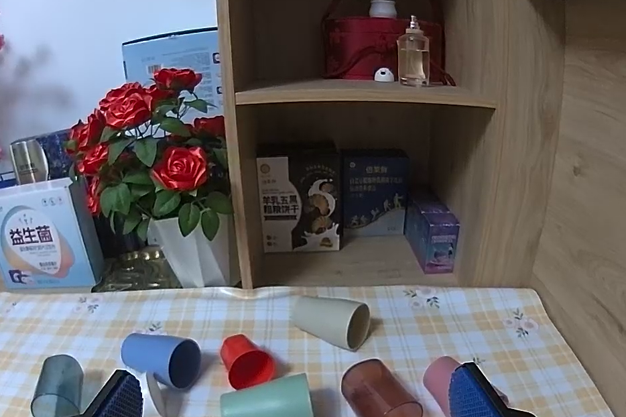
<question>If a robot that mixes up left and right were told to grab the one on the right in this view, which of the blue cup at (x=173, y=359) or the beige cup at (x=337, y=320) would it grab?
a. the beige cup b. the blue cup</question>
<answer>b</answer>
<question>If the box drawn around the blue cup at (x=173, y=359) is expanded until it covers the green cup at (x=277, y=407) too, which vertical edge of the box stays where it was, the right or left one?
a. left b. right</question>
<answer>a</answer>
